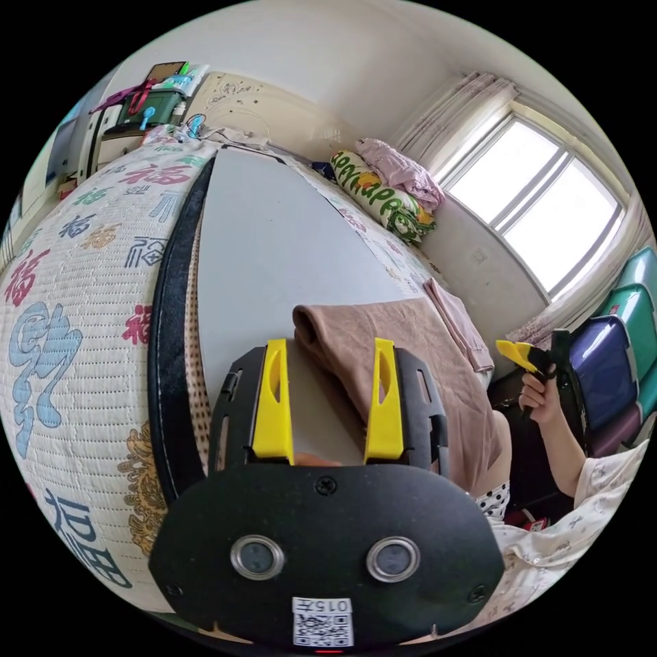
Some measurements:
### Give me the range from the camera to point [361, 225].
Roughly 112.1 centimetres

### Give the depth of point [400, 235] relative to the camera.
Roughly 187.2 centimetres

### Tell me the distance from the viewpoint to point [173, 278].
Roughly 25.1 centimetres

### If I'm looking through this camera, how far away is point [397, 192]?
Roughly 149.9 centimetres

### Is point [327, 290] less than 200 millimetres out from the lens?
No

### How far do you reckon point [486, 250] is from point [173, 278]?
Roughly 248.5 centimetres

